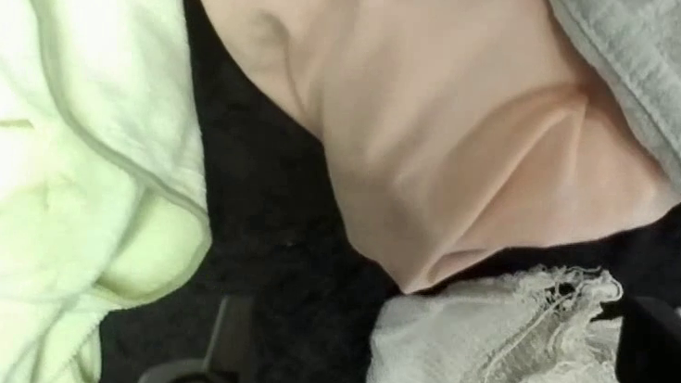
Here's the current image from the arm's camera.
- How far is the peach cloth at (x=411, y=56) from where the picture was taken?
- 24.0 cm.
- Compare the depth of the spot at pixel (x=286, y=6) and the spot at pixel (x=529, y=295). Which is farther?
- The spot at pixel (x=529, y=295).
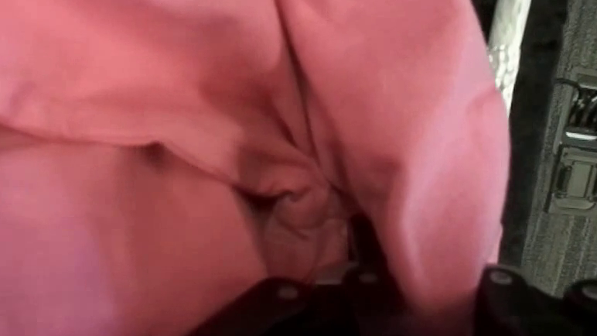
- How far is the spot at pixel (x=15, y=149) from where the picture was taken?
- 14.6 cm.
